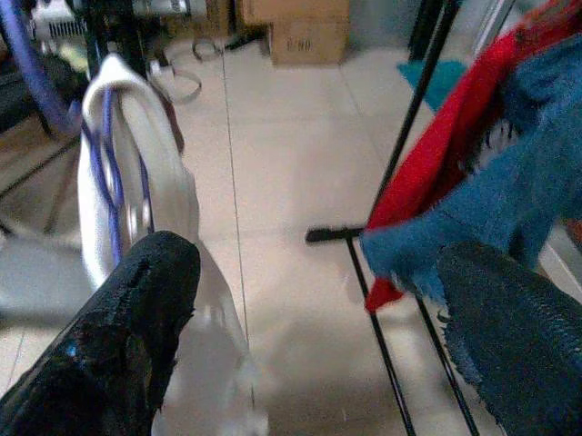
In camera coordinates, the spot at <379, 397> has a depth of thirty-three inches.
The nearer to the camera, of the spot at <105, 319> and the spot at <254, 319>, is the spot at <105, 319>.
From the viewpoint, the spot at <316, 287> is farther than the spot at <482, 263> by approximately thirty-six inches.
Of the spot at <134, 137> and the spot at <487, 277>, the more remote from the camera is the spot at <134, 137>.
